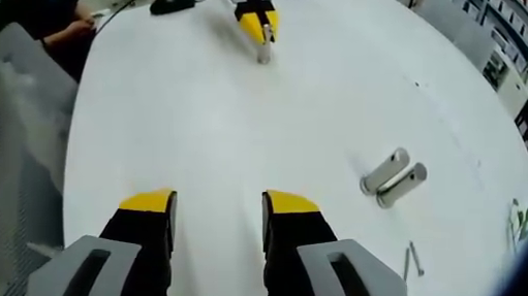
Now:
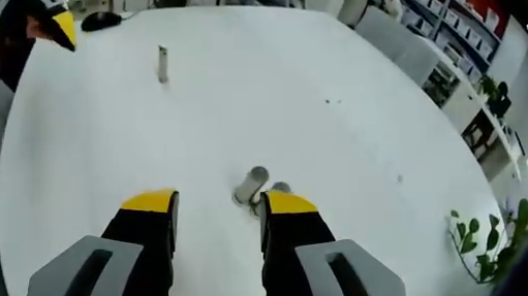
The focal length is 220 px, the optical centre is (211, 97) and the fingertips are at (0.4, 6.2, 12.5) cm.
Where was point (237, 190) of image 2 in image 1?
[367, 178]
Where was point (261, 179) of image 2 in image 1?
[402, 162]
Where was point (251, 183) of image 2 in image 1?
[390, 167]
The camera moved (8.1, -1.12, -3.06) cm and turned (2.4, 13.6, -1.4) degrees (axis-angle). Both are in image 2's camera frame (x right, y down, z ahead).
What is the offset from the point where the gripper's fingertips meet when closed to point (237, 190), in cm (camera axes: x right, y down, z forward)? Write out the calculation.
Same point in image 1: (367, 178)
Lens distortion: too large to triangulate
Estimated depth ≈ 23.0 cm
Right of the camera ≈ 3.0 cm
Down from the camera ≈ 10.5 cm
From the fingertips = (right, down, depth) − fingertips = (3.0, 10.5, 23.0) − (0.4, 6.2, 12.5) = (2.6, 4.3, 10.5) cm
Is that point where the fingertips would close? no
